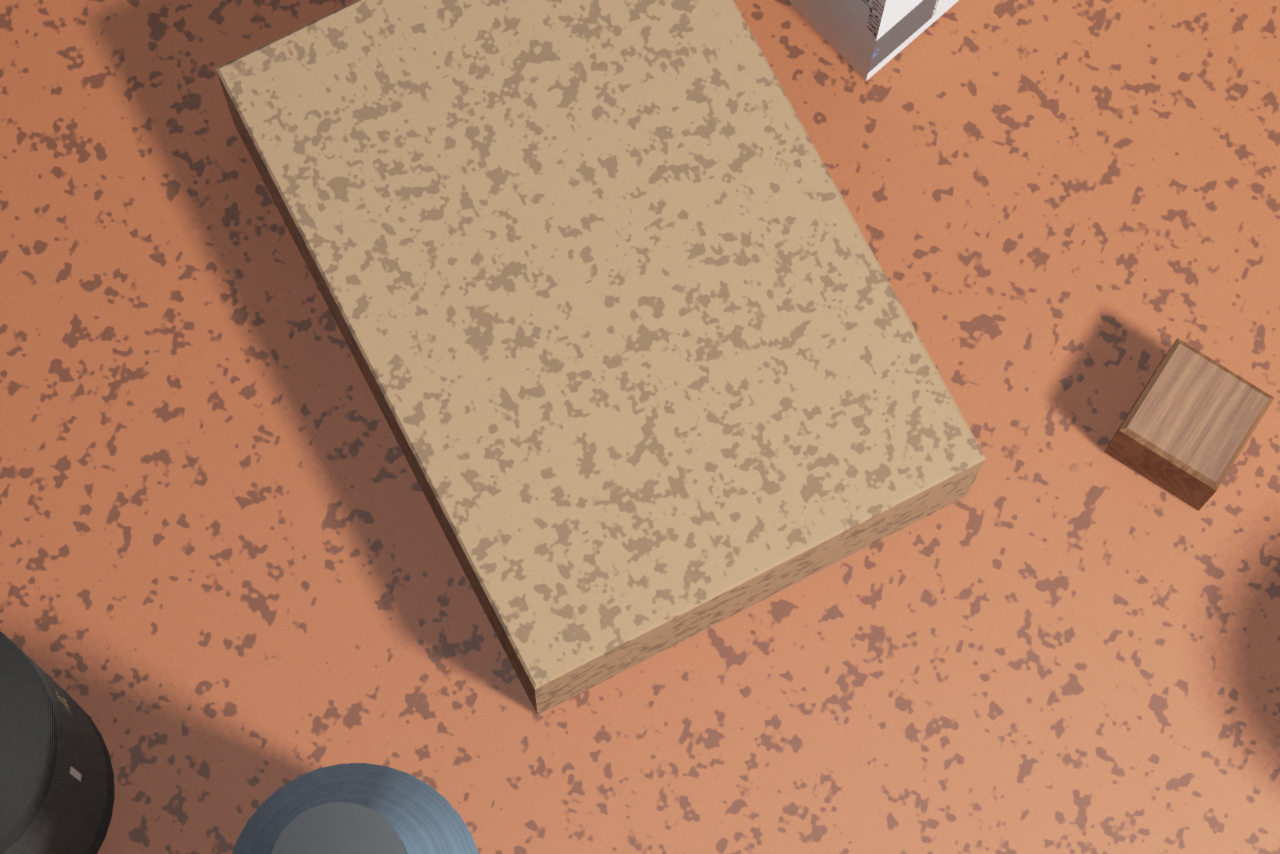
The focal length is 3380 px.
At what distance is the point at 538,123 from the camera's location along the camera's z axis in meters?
0.888

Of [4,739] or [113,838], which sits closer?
[4,739]

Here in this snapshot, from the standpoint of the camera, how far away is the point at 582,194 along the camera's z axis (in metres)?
0.884

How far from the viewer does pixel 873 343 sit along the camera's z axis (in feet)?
2.876

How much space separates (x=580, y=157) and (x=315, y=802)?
0.208 meters

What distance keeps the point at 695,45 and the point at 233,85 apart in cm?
12.2

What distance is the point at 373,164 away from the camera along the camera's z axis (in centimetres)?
88.5

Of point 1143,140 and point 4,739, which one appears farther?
point 1143,140

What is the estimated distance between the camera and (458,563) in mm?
913

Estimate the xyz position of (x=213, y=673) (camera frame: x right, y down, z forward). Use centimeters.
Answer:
(-11.4, 6.6, 90.5)

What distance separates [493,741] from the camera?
90.2cm

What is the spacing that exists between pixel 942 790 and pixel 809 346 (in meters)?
0.126

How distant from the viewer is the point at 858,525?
869mm

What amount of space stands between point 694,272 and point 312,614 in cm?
14.0

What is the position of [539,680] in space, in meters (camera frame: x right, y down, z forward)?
(-0.025, 0.064, 0.856)

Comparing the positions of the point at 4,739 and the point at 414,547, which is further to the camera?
the point at 414,547

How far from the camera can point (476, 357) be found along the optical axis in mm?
874
